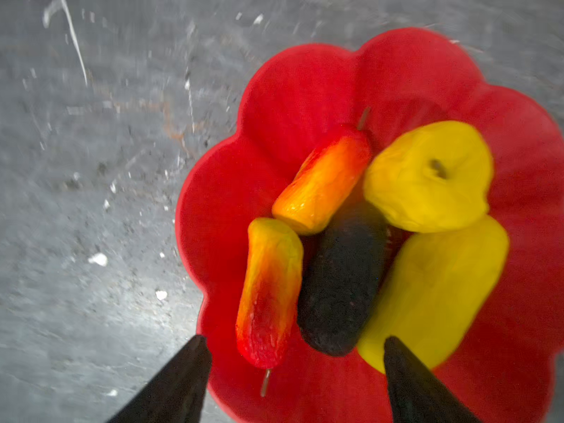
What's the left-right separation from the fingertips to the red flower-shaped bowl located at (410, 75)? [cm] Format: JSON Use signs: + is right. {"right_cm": 8}
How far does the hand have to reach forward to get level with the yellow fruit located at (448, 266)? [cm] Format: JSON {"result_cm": 5}
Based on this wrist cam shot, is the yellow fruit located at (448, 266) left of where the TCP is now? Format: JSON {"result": false}
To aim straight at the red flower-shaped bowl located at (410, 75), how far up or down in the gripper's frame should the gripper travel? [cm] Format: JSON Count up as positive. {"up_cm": 9}
